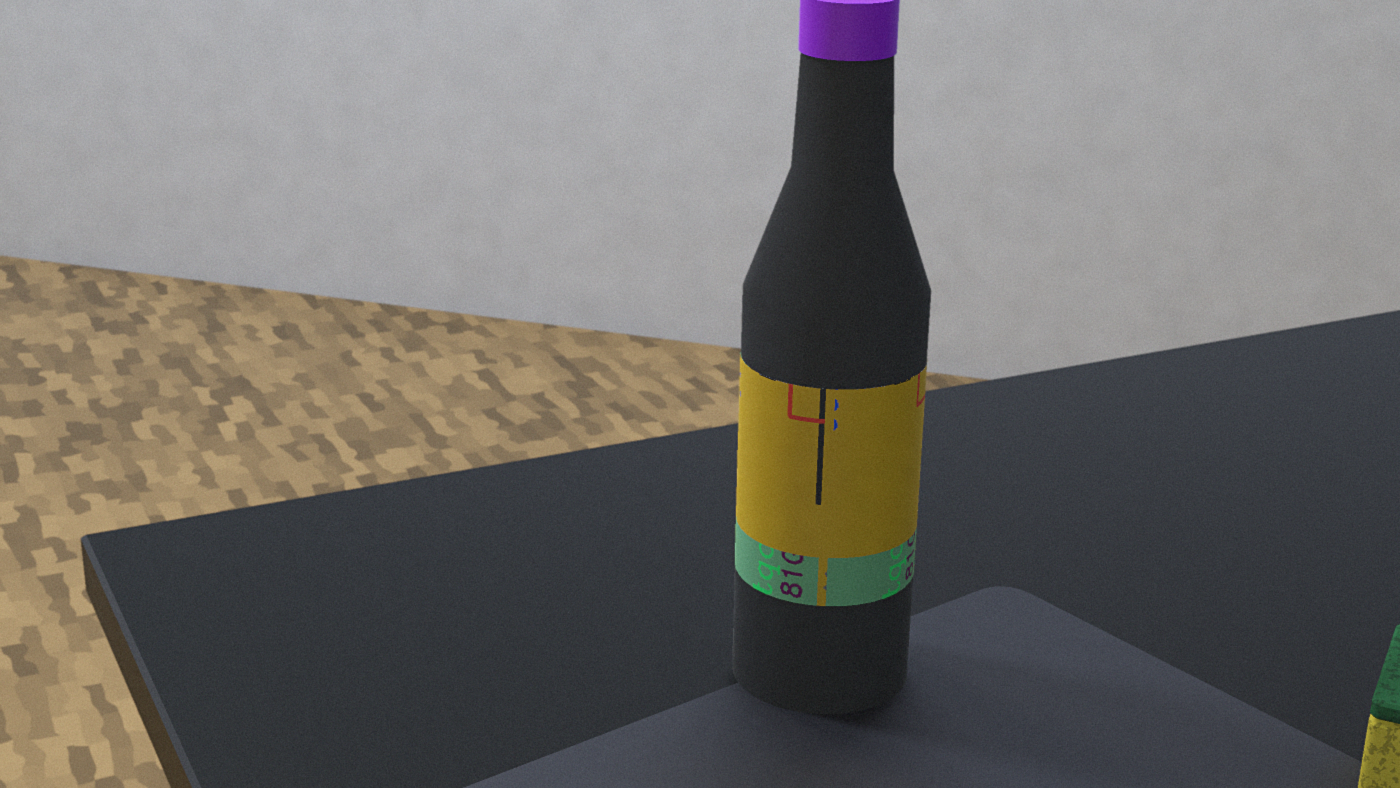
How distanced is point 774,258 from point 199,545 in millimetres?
285

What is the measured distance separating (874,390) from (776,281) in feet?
0.149

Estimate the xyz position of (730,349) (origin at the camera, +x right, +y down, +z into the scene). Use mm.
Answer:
(52, -76, 3398)

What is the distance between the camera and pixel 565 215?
11.210 ft

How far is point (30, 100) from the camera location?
366.2 centimetres

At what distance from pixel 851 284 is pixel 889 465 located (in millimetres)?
62

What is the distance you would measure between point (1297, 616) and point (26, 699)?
1.862m

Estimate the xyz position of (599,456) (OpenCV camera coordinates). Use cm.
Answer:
(-4.3, 2.7, 86.1)

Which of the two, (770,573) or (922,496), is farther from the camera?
(922,496)

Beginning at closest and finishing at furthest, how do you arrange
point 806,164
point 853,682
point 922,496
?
point 806,164 → point 853,682 → point 922,496

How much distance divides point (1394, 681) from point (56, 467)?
255.6cm

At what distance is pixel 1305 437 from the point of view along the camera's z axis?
895 millimetres

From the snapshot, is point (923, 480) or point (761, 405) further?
point (923, 480)

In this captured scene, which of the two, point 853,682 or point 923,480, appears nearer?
point 853,682

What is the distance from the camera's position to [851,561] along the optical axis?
0.640m

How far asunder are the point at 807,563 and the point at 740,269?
2.726 meters

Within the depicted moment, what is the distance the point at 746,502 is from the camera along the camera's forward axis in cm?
65.0

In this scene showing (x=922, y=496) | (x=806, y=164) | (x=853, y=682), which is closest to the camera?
(x=806, y=164)

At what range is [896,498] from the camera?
2.099 feet

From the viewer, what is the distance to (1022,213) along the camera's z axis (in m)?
3.174

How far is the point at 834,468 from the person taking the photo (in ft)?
2.057

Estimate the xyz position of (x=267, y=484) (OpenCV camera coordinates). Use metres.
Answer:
(-0.616, 0.129, 2.852)

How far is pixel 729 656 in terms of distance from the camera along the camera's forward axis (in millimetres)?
701
